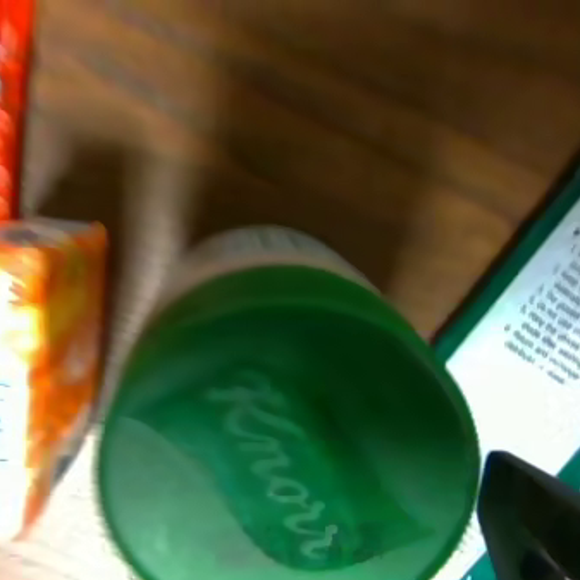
- how to center the jaws on the cup located at 286,451? left or right, up or down, how much
Answer in cm. Number only. Positive means right and up.
= [+1.3, +1.1]
- Where along the depth axis is the cup located at 286,451, counting from the camera? Answer in cm. Number only.
= 9.2
